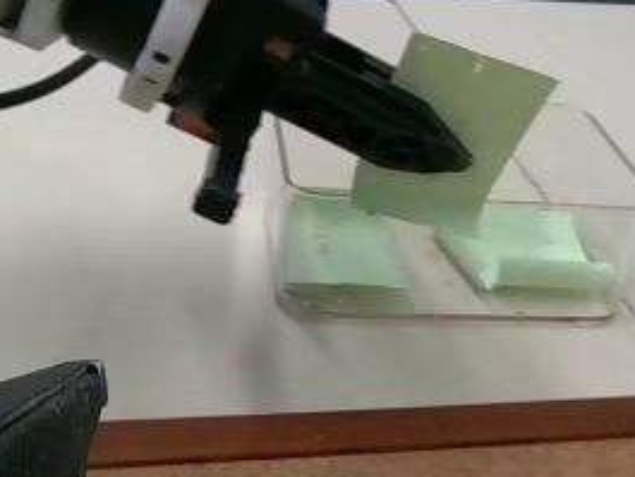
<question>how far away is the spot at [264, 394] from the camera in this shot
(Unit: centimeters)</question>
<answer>approx. 33.0 centimeters</answer>
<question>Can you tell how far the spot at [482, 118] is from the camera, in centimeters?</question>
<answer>approx. 32.3 centimeters</answer>
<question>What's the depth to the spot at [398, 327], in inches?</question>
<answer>approx. 14.6 inches</answer>
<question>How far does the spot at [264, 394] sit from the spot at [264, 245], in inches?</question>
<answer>approx. 4.0 inches</answer>
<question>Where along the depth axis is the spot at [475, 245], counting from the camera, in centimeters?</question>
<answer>approx. 40.9 centimeters</answer>
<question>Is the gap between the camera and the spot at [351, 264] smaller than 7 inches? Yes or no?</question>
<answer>no</answer>
